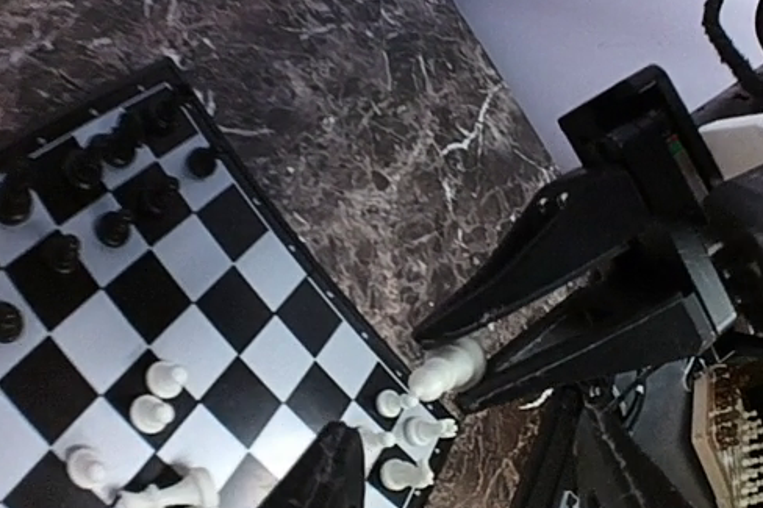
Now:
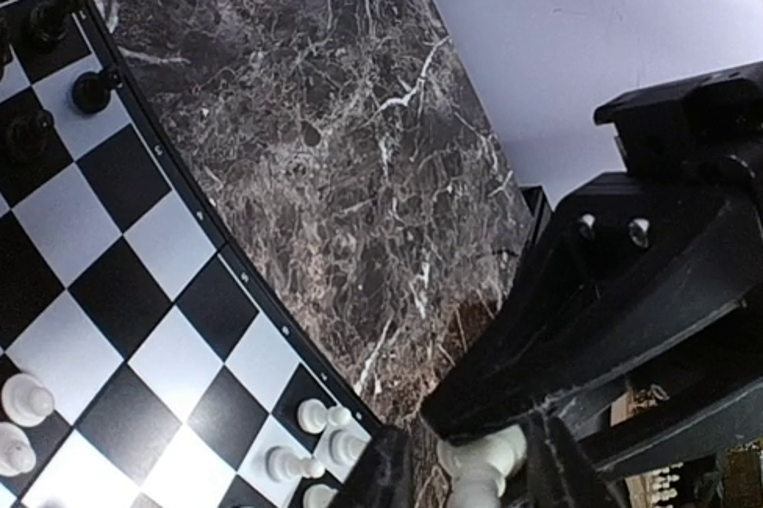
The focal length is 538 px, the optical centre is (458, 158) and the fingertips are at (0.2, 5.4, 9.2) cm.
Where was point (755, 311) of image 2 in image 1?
[664, 258]
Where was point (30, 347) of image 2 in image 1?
[168, 343]
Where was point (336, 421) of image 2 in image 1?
[407, 405]
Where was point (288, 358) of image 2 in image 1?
[367, 358]
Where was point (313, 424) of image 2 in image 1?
[388, 409]
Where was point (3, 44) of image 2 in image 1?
[135, 132]
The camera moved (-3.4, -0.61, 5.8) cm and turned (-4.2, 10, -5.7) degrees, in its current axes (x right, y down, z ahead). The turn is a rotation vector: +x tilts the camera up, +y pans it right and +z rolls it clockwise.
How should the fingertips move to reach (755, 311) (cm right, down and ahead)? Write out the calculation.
In image 1: (664, 258)
Lens distortion: too large to triangulate
Depth ~ 10.8 cm
Right of the camera ~ 6.9 cm
Down from the camera ~ 3.6 cm
Offset = (right, down, depth) - fingertips = (6.9, 3.6, 10.8) - (0.2, 5.4, 9.2) = (6.7, -1.8, 1.6) cm
Is that point where the fingertips would close? no
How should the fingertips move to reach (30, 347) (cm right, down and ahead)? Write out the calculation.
In image 1: (168, 343)
Lens distortion: too large to triangulate
Depth ~ 12.1 cm
Right of the camera ~ -13.1 cm
Down from the camera ~ 5.8 cm
Offset = (right, down, depth) - fingertips = (-13.1, 5.8, 12.1) - (0.2, 5.4, 9.2) = (-13.3, 0.4, 2.9) cm
Is that point where the fingertips would close? no
